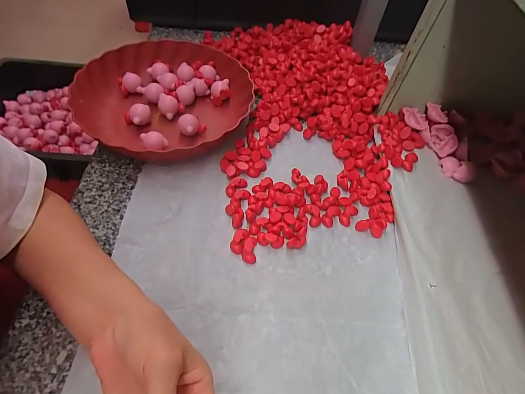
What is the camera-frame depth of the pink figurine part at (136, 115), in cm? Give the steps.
Edges: (125, 114), (151, 114)
Real span across the line of sight ≈ 3.6 cm
Span in the image = 151 − 125 = 26 px
Focal length ≈ 310 px
Distance from the camera = focal length × real span ÷ span in the image = 310 × 3.6 ÷ 26 = 42.9 cm
